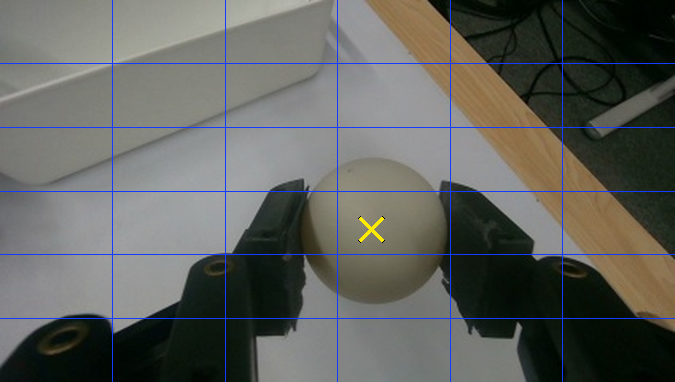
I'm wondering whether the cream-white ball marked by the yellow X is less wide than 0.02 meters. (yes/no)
No.
